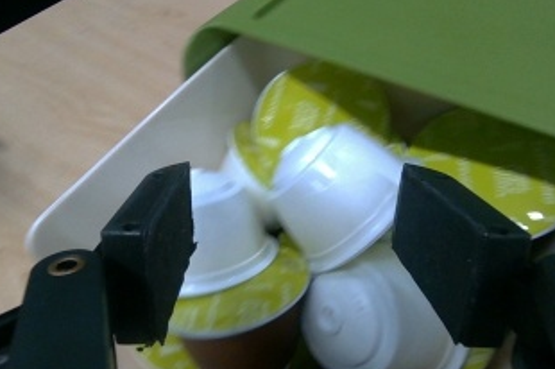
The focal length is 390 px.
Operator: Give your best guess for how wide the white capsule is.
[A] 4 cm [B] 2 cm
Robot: [A]
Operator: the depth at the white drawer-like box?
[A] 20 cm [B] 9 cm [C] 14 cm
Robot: [C]
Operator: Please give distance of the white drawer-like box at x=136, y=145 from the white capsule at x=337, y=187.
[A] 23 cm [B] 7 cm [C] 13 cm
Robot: [B]
